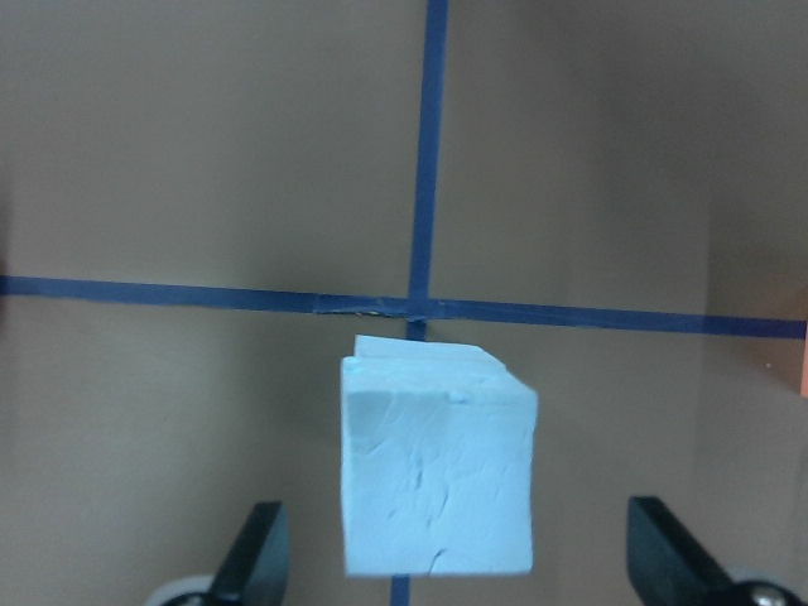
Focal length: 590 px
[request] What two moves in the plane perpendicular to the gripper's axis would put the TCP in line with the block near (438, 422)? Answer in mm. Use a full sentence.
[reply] The sideways and vertical offset from the gripper's axis to the block near (438, 422) is 3 mm to the left and 21 mm up.
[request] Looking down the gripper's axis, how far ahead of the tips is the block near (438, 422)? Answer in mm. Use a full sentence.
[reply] Only counting the approach direction, the block near (438, 422) is forward of the fingertip plane by 15 mm.
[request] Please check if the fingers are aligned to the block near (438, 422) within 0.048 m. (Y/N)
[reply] Y
